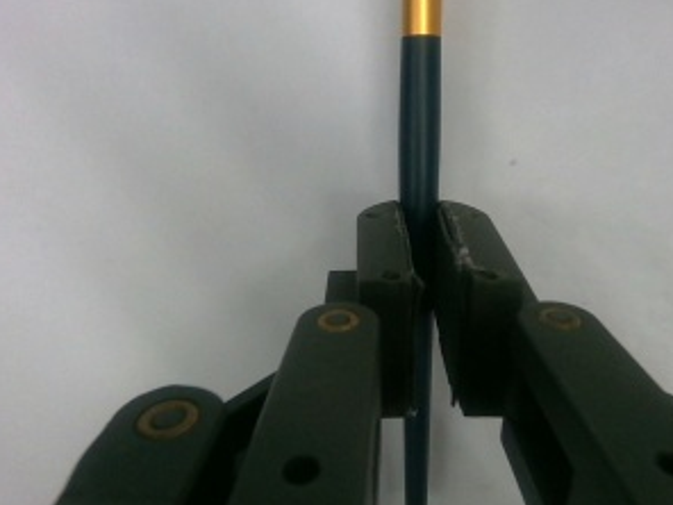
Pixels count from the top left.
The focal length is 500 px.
Relative to the point at (146,85), the point at (46,446) is further back by 0.9 inches.
The distance between the camera and the thin dark pen at (421,180) comes out to 3.8 inches.
The camera sees the point at (278,108) at a depth of 4.3 inches.
From the camera's viewpoint, the farther of the point at (376,319) and the point at (110,267) is the point at (110,267).
Measured point to point, the thin dark pen at (421,180) and the point at (383,267) are 1.0 inches apart.
The distance between the camera and the point at (383,267) comes out to 3.1 inches.
The actual distance between the point at (110,267) and the point at (599,151) is close to 4.5 inches.
